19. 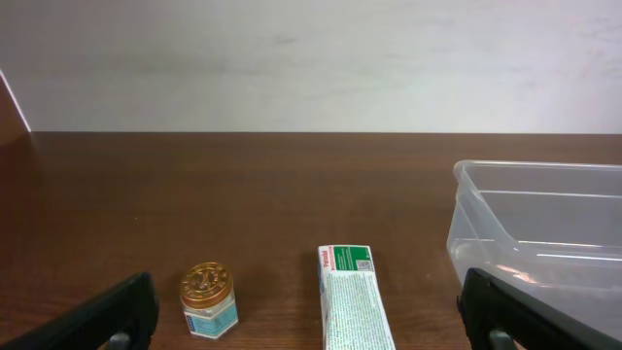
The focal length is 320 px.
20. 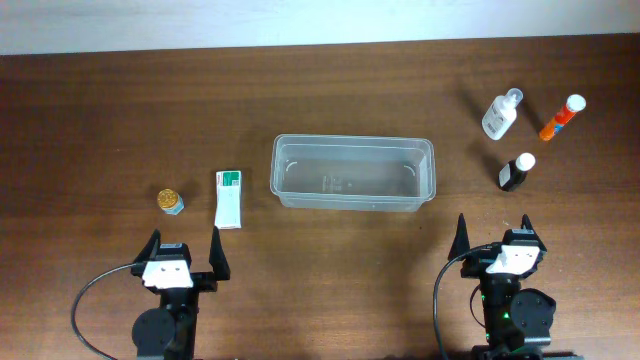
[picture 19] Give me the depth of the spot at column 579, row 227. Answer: 33.9 centimetres
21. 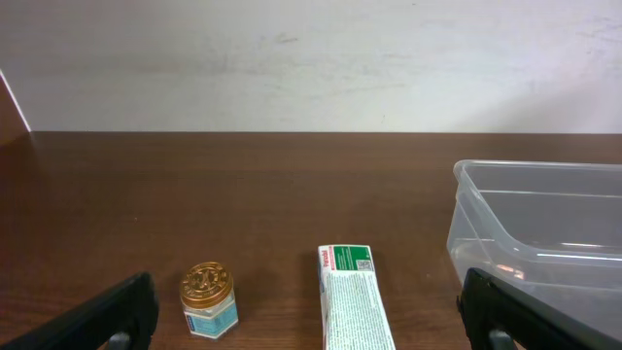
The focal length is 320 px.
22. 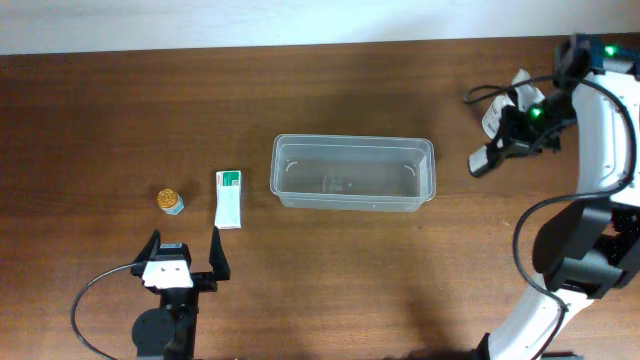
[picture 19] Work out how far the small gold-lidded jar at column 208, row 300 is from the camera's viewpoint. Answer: 23.7 centimetres
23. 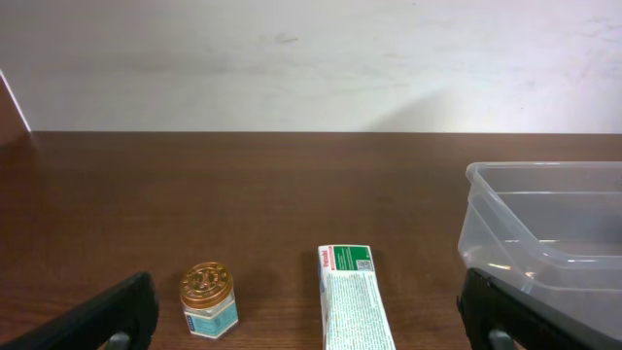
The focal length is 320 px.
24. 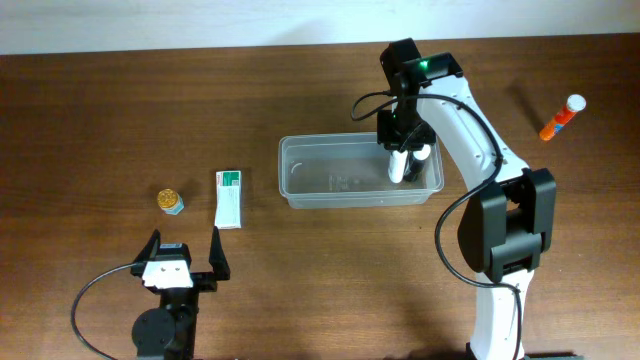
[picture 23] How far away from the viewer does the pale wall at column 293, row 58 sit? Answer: 56.4 centimetres
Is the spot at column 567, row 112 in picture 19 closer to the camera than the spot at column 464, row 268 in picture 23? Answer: no
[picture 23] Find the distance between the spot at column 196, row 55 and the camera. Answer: 56.2 centimetres
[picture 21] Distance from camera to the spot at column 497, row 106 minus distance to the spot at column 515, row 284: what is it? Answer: 36.6 centimetres
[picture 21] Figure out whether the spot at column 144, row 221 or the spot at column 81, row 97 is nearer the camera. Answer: the spot at column 144, row 221
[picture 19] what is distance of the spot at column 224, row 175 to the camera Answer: 48.7 centimetres
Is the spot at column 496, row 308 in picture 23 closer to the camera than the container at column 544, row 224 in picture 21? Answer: yes
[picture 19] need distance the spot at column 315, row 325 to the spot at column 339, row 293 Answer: 3.8 centimetres
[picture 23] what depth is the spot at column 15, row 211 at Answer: 40.7 centimetres
